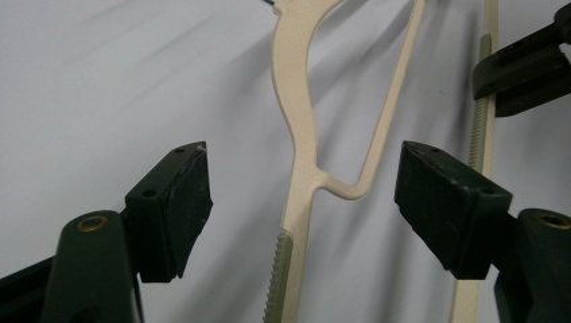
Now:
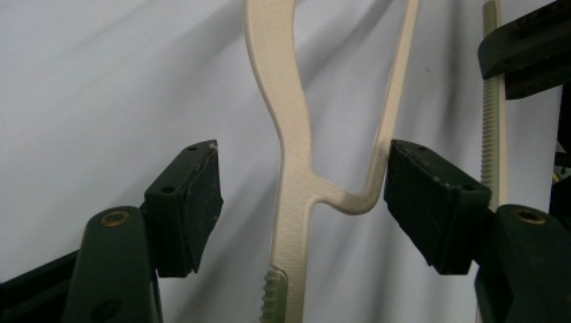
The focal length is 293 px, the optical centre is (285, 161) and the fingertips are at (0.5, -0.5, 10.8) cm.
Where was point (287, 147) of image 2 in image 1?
[297, 146]
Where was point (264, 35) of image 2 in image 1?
[285, 61]
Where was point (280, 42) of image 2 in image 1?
[297, 67]
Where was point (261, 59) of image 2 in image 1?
[281, 80]
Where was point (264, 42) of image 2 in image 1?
[284, 67]
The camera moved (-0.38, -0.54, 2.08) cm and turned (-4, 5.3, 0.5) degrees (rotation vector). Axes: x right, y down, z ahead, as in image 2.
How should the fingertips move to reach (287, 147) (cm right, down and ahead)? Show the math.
Match in image 1: (297, 146)
Lens distortion: too large to triangulate
Depth by eye ≈ 8.9 cm
Right of the camera = (x - centre x) · depth / focal length = (287 - 285) · 8.9 / 293 = 0.1 cm
Down from the camera = (y - centre y) · depth / focal length = (147 - 161) · 8.9 / 293 = -0.4 cm
Offset = (right, down, depth) - fingertips = (0.1, -0.4, 8.9) - (0.5, -0.5, 10.8) = (-0.4, 0.1, -1.9) cm
Between the fingers? yes
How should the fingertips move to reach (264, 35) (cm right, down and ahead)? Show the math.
Match in image 1: (285, 61)
Lens distortion: small
Without the rotation = (285, 61) rotated by (4, -5.3, -0.5) degrees = (256, 37)
Parallax in x = 256 - 264 = -8 px, too small to triangulate
Depth by eye ≈ 8.9 cm
Right of the camera = (x - centre x) · depth / focal length = (264 - 285) · 8.9 / 293 = -0.6 cm
Down from the camera = (y - centre y) · depth / focal length = (35 - 161) · 8.9 / 293 = -3.8 cm
Offset = (right, down, depth) - fingertips = (-0.6, -3.8, 8.9) - (0.5, -0.5, 10.8) = (-1.1, -3.3, -1.9) cm
Between the fingers? no
